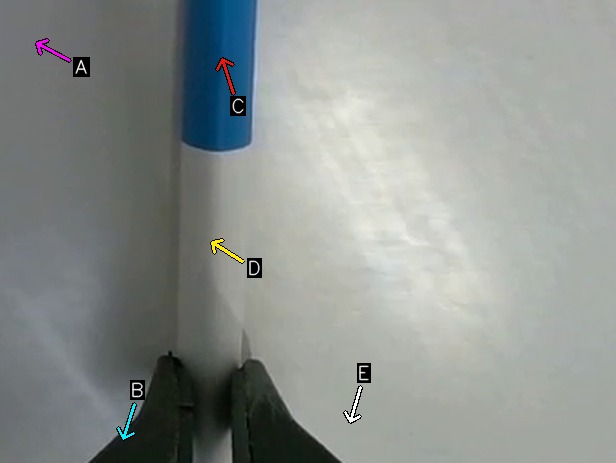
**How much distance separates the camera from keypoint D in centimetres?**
about 12.9 centimeters

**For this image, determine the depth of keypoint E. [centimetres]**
about 15.7 centimeters

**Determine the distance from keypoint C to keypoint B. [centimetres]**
about 6.0 centimeters

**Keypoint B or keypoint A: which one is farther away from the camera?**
keypoint A

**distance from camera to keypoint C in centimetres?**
about 11.6 centimeters

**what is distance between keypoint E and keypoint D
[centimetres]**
about 5.5 centimeters

